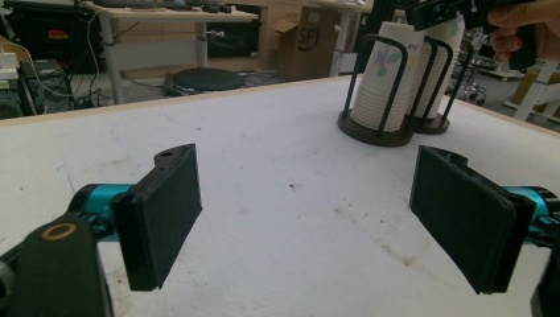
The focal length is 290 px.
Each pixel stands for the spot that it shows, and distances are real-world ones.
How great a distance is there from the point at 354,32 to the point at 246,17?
1.32 m

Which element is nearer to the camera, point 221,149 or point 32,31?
point 221,149

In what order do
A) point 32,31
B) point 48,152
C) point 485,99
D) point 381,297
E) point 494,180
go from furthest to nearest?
point 485,99, point 32,31, point 494,180, point 48,152, point 381,297

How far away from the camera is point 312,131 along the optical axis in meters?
0.40

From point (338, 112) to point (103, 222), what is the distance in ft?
1.41

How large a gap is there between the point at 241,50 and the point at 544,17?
286.8 centimetres

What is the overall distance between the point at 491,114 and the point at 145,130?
626 millimetres

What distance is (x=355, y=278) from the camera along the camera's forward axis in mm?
200

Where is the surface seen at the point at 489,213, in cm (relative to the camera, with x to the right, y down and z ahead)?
(5.1, 1.3, 6.9)

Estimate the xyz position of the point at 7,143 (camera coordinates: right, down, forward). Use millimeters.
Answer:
(-281, -16, 293)

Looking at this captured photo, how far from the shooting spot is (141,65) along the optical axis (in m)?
1.76

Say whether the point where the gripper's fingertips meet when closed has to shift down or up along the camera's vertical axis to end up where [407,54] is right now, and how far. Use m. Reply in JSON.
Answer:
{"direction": "up", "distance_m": 0.125}

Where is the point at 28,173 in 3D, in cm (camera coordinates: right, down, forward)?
(-22.6, 1.3, 25.5)

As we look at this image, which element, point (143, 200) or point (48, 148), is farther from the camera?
point (48, 148)

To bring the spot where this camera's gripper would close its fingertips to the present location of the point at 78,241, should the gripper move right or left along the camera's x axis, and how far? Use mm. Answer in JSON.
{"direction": "left", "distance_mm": 50}

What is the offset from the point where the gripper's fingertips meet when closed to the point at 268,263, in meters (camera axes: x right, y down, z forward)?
(-0.018, 0.067, 0.089)

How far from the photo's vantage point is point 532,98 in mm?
2267

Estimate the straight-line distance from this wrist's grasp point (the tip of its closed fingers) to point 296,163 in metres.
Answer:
0.21

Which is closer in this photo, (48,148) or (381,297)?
(381,297)

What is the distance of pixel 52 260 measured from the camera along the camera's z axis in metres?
0.05

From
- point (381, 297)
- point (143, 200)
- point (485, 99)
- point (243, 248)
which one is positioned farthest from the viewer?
point (485, 99)

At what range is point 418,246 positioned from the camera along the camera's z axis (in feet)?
0.76

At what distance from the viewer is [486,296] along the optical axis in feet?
0.65

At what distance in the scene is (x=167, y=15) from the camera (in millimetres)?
1358

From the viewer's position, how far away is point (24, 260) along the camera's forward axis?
0.05m

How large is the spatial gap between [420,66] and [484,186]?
37.1 centimetres

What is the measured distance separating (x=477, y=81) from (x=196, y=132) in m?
4.13
